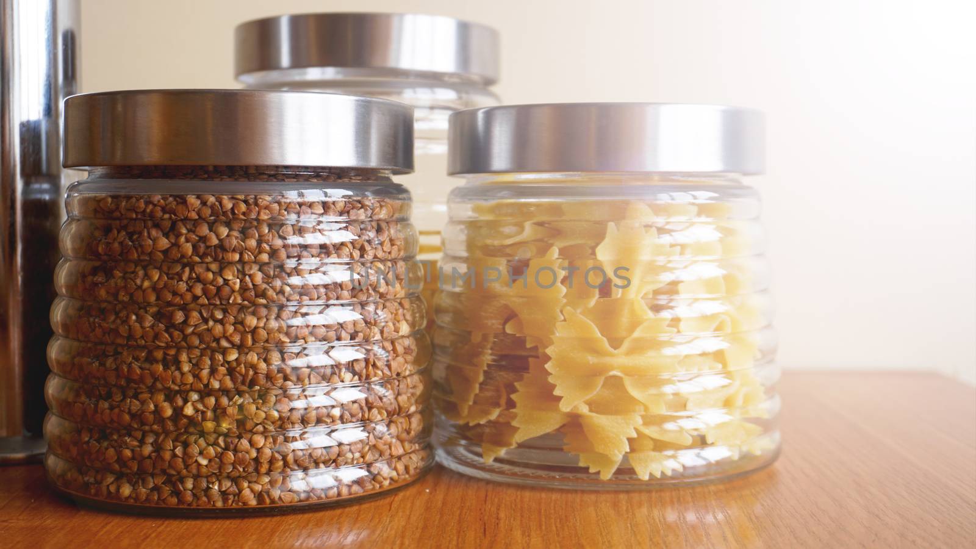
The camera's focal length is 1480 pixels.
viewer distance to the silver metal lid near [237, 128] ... 421 mm
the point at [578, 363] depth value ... 455 mm
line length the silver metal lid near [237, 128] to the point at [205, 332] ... 59 mm
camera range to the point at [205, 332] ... 423 mm
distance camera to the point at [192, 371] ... 424 mm
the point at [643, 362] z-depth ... 456 mm
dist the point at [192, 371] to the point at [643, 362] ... 136 mm
